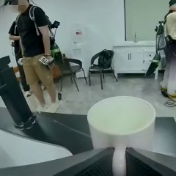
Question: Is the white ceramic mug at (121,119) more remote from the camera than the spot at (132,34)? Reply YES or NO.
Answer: NO

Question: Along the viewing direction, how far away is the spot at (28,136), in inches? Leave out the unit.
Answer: 10.6

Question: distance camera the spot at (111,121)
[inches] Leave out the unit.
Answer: 4.5

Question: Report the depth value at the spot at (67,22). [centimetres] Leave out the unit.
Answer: 271.1

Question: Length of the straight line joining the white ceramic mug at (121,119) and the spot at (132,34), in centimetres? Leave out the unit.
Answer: 289.1

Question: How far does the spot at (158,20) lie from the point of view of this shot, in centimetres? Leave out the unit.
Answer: 207.9

